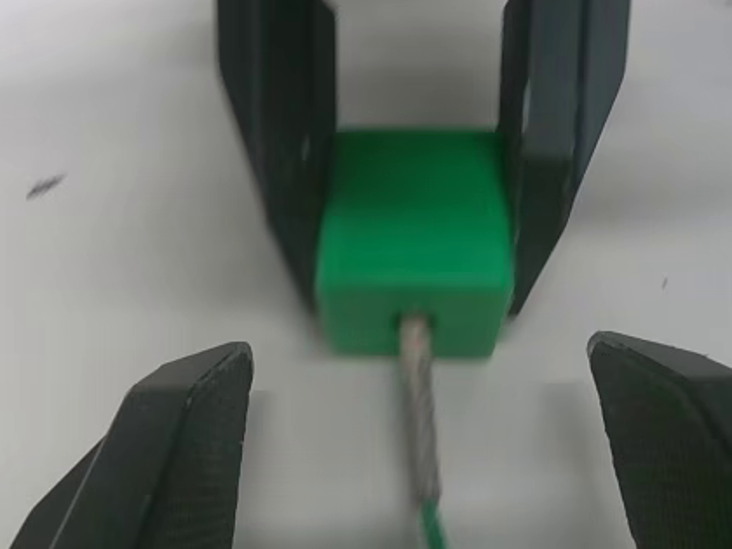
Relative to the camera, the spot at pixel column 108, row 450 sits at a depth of 6.5cm.
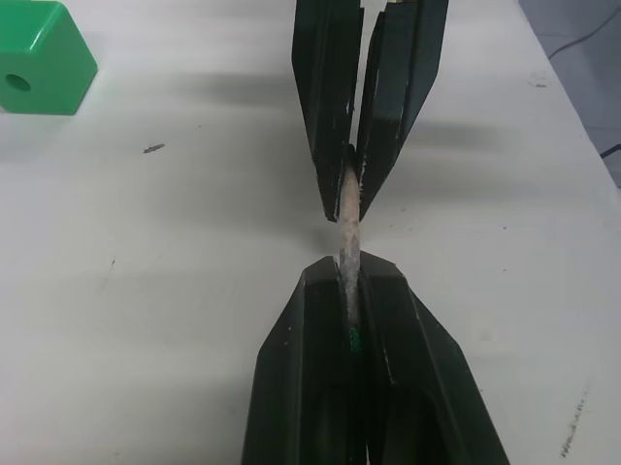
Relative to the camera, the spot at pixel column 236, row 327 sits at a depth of 10.3cm.
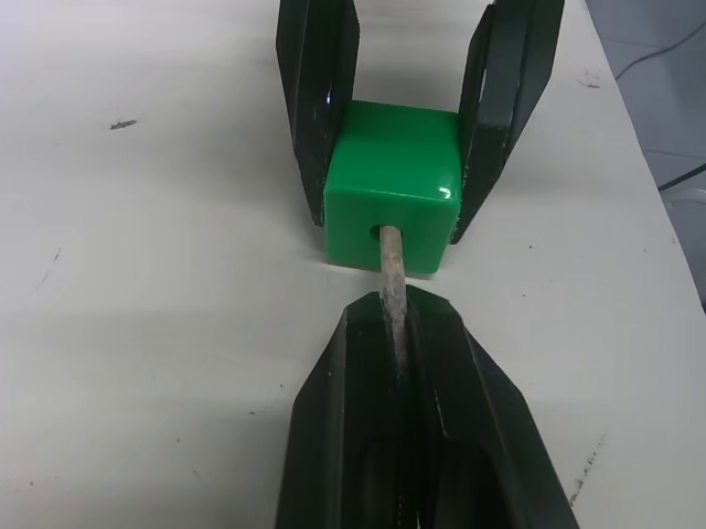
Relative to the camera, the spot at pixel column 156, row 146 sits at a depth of 12.1cm.
